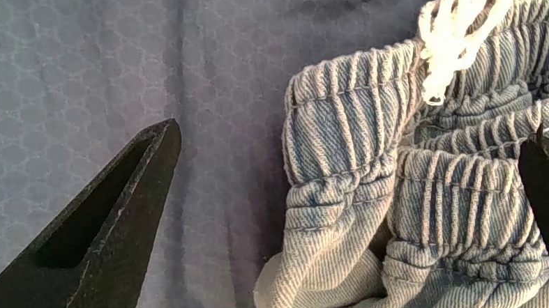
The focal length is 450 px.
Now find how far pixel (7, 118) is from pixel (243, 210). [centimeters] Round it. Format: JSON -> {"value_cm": 8}
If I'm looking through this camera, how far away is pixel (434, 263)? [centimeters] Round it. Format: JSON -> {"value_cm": 17}
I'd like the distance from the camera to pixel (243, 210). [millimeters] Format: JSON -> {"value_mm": 181}
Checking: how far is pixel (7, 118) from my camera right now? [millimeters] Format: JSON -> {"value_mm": 148}
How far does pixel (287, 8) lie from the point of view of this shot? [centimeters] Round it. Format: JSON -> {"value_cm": 17}
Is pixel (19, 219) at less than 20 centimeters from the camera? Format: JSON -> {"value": true}
